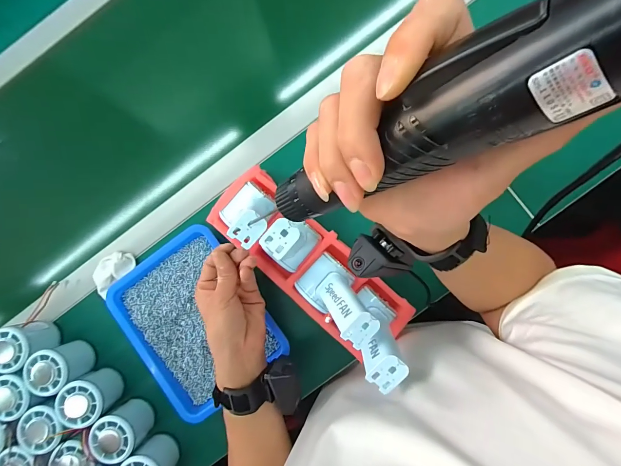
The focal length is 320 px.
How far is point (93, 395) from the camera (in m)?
0.405
